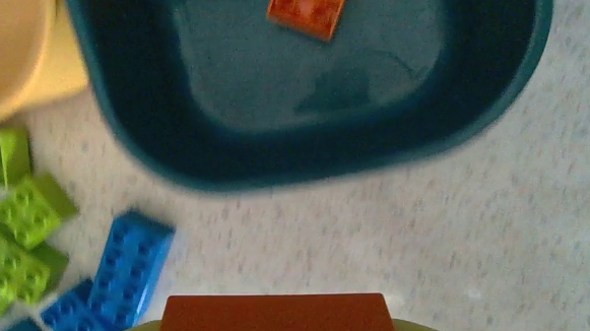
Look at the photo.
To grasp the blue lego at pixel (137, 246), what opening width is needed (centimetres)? 3.3cm.
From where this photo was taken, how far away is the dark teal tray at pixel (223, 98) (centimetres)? 21.0cm.
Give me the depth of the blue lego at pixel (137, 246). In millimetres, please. 220mm.
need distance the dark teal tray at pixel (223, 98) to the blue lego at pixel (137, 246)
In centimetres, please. 9.4cm.
